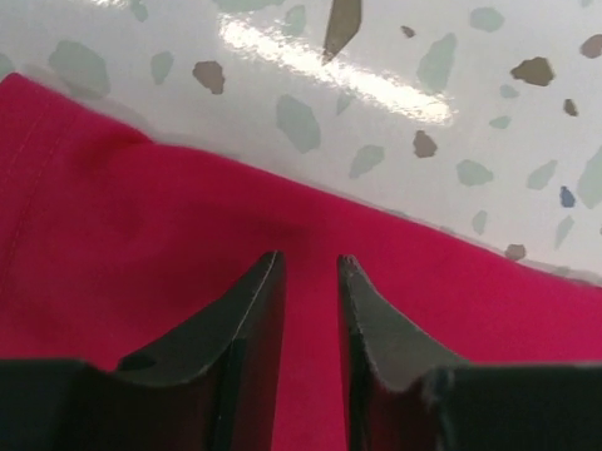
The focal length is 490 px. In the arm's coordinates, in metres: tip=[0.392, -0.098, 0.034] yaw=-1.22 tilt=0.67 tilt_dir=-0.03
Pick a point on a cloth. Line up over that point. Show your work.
Cloth: at (82, 236)
Going straight down, the gripper lands at: (296, 242)
Offset right in the image: about -0.063 m
Offset up in the image: about 0.010 m
Image right, in the arm's axes = (cos(yaw), sin(yaw)) = (cos(-1.22), sin(-1.22)) = (0.344, -0.939)
Image up, in the arm's axes = (-sin(yaw), cos(yaw)) = (0.939, 0.344)
Move = offset right * image right + offset up * image up = -0.063 * (0.344, -0.939) + 0.010 * (0.939, 0.344) = (-0.012, 0.063) m
Target = tip + move = (0.392, -0.098) + (-0.012, 0.063) = (0.380, -0.035) m
Distance to move = sqrt((-0.012)^2 + 0.063^2) = 0.064 m
Lined up to begin with (within 0.02 m)? 0.064 >= 0.02, so no
